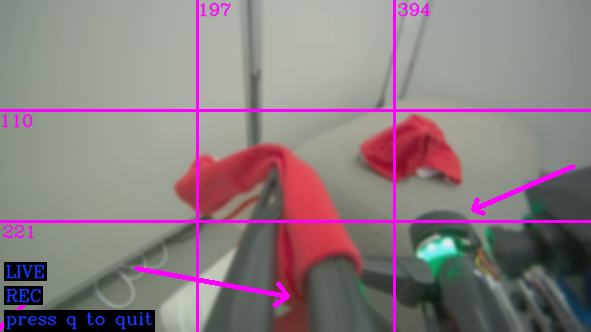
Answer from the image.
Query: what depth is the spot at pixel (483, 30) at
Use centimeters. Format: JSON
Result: {"value_cm": 102.7}
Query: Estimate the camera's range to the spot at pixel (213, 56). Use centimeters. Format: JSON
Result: {"value_cm": 57.3}
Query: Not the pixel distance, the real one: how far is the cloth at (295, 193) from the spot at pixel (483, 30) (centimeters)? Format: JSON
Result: {"value_cm": 144.9}
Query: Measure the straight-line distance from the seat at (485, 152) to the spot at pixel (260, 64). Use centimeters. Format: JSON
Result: {"value_cm": 68.2}
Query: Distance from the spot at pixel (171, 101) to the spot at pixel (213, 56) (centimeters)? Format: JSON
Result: {"value_cm": 15.8}
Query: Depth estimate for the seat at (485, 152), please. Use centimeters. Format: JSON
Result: {"value_cm": 58.6}
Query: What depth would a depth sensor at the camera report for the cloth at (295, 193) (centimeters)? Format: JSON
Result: {"value_cm": 8.2}
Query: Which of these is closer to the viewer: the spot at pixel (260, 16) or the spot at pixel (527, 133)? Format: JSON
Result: {"value": "spot at pixel (260, 16)"}
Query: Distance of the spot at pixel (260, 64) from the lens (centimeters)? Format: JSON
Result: {"value_cm": 69.4}
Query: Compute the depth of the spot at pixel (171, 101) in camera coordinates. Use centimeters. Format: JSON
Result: {"value_cm": 53.7}
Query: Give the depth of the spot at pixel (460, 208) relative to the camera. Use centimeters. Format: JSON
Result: {"value_cm": 41.0}
